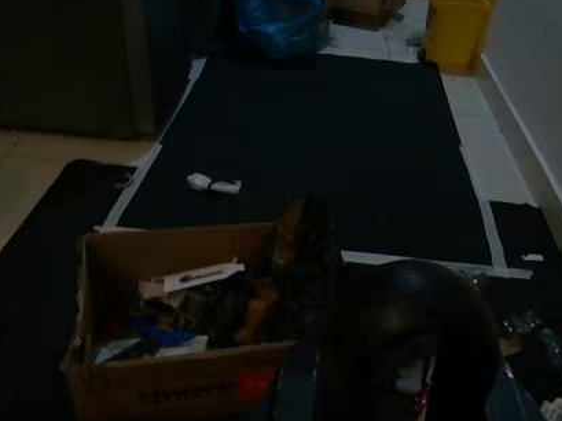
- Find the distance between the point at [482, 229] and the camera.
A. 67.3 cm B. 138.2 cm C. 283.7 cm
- B
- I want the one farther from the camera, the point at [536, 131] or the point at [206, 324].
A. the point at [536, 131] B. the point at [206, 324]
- A
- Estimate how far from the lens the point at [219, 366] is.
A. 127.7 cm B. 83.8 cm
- B
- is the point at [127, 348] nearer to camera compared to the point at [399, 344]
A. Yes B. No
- B
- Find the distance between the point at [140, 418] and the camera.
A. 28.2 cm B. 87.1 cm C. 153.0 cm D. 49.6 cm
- B
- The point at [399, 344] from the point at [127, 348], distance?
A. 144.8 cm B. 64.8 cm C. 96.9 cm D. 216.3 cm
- C
